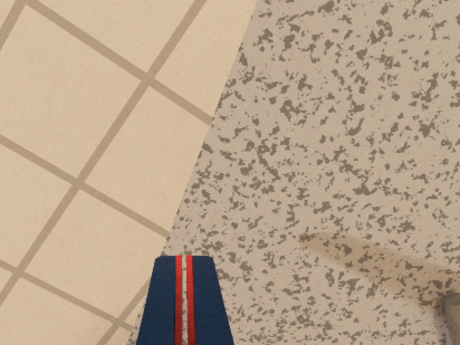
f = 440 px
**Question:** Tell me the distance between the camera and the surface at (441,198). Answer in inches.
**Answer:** 6.3

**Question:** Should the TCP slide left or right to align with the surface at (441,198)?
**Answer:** right

